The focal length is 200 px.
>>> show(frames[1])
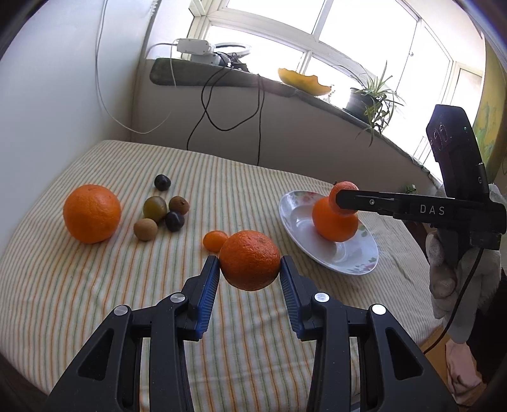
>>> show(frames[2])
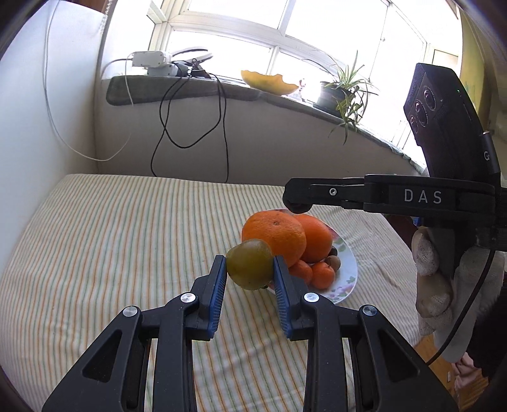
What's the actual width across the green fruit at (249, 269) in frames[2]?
3.1 cm

